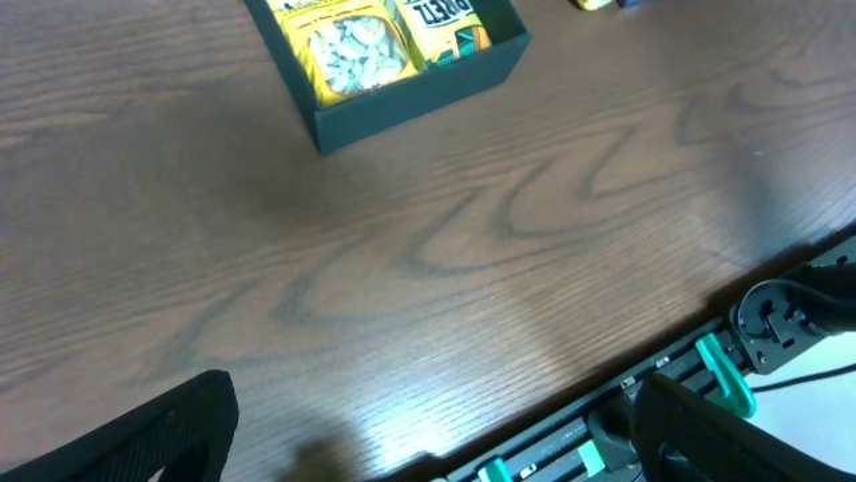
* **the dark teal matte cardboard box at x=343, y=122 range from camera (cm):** 36
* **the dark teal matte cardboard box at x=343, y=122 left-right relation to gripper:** left
